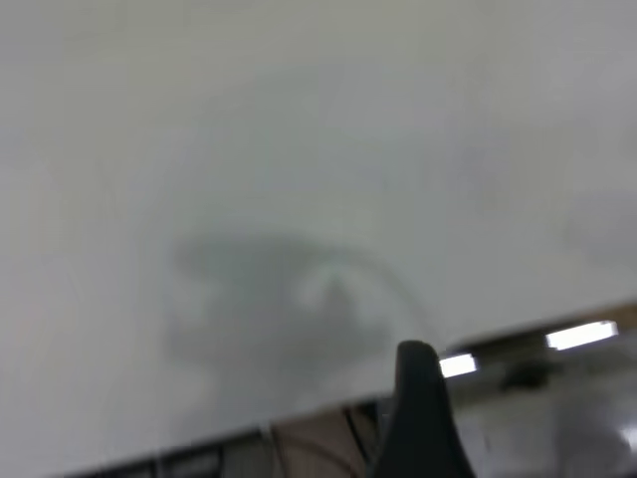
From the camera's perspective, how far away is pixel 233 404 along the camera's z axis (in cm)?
47.1

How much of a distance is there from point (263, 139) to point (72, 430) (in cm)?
26.3

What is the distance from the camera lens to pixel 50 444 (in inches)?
18.20

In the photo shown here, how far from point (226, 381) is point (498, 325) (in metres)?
0.22

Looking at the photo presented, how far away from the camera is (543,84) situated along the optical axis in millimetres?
485

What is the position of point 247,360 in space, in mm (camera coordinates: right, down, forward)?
(-60, 89, 471)

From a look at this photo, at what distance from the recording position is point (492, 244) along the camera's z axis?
1.584 ft

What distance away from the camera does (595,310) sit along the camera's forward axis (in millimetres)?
489

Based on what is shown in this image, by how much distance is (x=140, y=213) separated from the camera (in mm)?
466

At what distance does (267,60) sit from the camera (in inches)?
18.56

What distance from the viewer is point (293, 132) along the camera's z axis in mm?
473

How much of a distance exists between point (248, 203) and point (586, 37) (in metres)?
0.30

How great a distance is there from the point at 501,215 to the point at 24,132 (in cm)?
36.9

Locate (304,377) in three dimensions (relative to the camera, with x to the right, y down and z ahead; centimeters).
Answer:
(-1.7, 10.3, 47.4)

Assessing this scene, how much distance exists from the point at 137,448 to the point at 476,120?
1.192 ft

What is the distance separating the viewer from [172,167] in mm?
467

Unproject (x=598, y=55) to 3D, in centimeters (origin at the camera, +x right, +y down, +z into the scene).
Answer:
(21.6, -15.1, 48.8)
